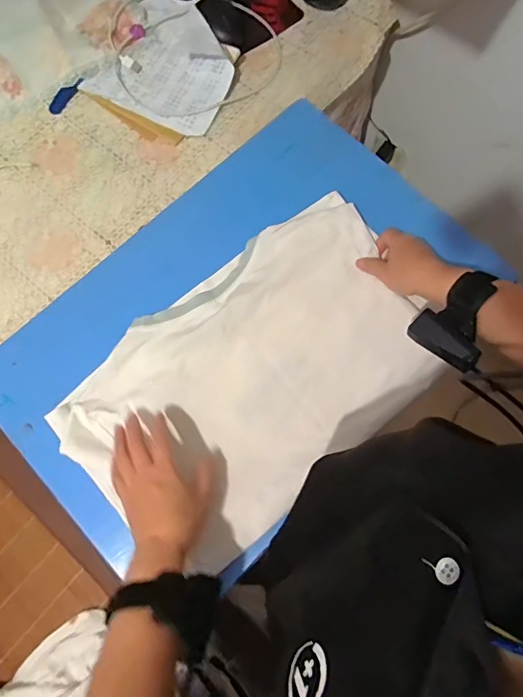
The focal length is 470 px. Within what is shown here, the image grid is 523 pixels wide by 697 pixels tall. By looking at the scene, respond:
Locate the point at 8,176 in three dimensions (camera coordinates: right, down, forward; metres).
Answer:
(-0.368, -0.251, 0.664)

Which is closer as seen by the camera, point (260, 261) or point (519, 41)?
point (260, 261)

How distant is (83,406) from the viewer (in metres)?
0.548

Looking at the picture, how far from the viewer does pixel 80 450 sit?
0.537m

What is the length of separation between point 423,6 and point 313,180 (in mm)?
356

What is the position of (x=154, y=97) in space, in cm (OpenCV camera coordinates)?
(-16.3, -38.0, 68.8)

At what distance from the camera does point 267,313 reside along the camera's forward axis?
577mm

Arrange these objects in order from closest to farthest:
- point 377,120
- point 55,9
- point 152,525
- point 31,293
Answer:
1. point 152,525
2. point 31,293
3. point 55,9
4. point 377,120

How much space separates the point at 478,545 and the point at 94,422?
44.6 centimetres

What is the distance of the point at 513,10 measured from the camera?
646 millimetres

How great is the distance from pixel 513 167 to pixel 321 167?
1.406 feet

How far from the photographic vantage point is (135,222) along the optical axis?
649 mm

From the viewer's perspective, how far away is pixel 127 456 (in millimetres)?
485

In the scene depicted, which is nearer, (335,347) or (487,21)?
(335,347)

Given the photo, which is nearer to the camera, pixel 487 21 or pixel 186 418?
pixel 186 418

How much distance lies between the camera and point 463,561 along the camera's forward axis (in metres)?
0.190

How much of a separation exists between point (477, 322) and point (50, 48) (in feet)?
2.363

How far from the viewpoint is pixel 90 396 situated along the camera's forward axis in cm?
55.4

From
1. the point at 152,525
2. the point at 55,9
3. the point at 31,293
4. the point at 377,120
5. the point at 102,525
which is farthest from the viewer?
the point at 377,120

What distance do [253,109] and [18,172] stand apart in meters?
0.361

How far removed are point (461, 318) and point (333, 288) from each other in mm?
168

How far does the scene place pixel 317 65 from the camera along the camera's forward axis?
71.6 centimetres

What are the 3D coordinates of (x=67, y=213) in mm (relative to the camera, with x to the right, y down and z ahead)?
(-275, -192, 649)
